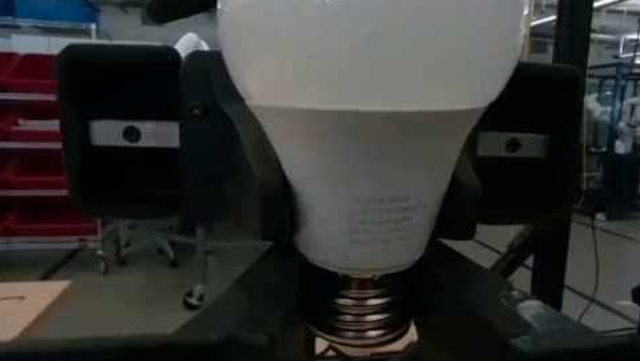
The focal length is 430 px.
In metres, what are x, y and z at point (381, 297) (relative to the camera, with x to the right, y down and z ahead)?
(0.013, 0.024, 0.089)

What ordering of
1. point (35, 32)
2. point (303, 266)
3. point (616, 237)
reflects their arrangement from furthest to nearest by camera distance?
point (616, 237)
point (35, 32)
point (303, 266)

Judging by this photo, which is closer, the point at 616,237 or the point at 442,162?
the point at 442,162

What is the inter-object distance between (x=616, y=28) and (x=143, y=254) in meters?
4.996

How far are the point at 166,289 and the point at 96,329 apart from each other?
592mm

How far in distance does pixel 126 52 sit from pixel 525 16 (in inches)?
5.14

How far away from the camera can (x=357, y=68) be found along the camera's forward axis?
0.068 meters

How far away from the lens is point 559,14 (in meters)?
0.566

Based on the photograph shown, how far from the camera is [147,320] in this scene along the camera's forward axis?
2.457 metres

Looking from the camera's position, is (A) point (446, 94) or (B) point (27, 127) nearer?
(A) point (446, 94)

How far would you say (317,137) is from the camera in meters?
0.075

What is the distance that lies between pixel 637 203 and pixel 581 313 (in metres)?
2.629

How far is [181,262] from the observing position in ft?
11.088

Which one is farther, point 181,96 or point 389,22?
point 181,96

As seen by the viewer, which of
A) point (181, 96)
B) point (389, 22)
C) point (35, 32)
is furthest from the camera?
point (35, 32)

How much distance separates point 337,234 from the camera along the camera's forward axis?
0.272 ft

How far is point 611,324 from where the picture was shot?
244.3 cm

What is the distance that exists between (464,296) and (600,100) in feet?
17.667

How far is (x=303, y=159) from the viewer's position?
0.079 meters

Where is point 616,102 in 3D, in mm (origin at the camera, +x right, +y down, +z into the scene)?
(3076, -810, 4435)

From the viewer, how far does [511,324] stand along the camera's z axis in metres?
0.063

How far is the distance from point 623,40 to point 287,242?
548.9 cm

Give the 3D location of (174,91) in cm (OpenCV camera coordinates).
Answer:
(-5.3, -3.2, 15.6)
